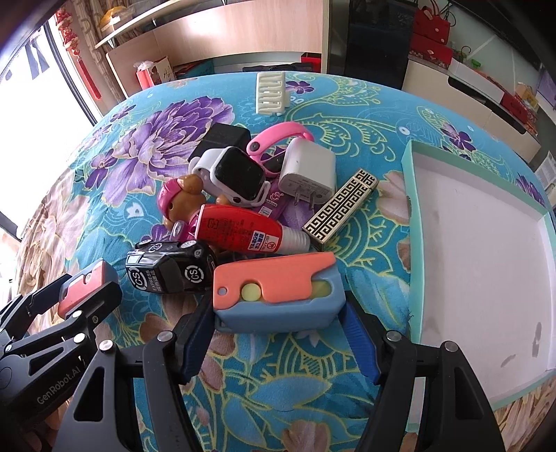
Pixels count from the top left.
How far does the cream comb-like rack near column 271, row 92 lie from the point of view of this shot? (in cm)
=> ~18.9 centimeters
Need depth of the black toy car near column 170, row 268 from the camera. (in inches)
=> ~4.5 inches
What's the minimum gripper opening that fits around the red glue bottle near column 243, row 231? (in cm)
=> ~2.5 centimeters
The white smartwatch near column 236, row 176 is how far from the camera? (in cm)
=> ~14.0 centimeters
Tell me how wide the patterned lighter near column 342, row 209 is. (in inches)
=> ~0.8 inches
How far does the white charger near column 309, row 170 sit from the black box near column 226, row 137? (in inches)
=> ~3.4 inches
